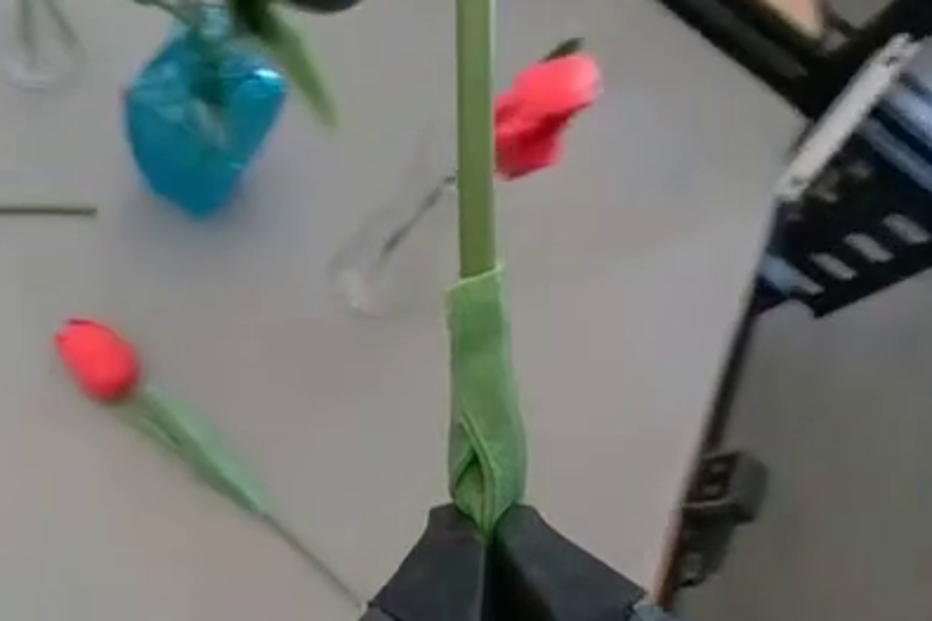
Question: How far is the blue vase at (197, 145) away from the stem at (480, 149)?
A. 0.342 meters
B. 0.689 meters
Answer: A. 0.342 meters

Question: 0.01 meters of clearance, enough for the red tulip at (97, 355)?
A. No
B. Yes
Answer: A. No

Question: Along its longest axis, how long is the red tulip at (97, 355)?
A. 0.049 meters
B. 0.106 meters
Answer: A. 0.049 meters

Question: If I'm looking through this camera, how far away is the red tulip at (97, 355)?
A. 0.112 meters
B. 0.412 meters
C. 0.215 meters
Answer: B. 0.412 meters

